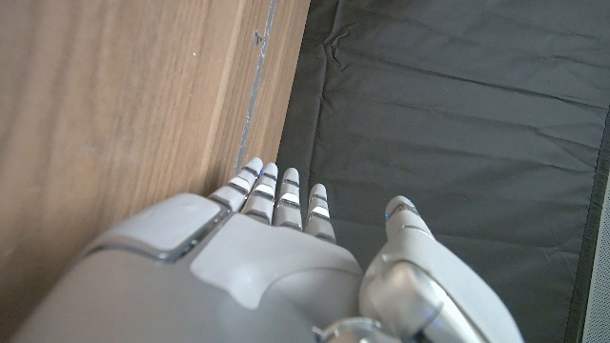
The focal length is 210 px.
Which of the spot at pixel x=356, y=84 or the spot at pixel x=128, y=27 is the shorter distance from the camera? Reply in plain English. The closer one is the spot at pixel x=128, y=27.
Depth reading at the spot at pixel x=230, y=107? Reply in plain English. I'd say 20.0 cm.
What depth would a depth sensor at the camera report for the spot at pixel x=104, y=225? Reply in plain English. Somewhere near 9.6 cm.
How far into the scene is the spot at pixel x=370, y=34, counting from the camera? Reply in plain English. Estimated at 52.0 cm.
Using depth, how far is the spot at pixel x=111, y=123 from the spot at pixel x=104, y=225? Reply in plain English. About 4.3 cm apart.
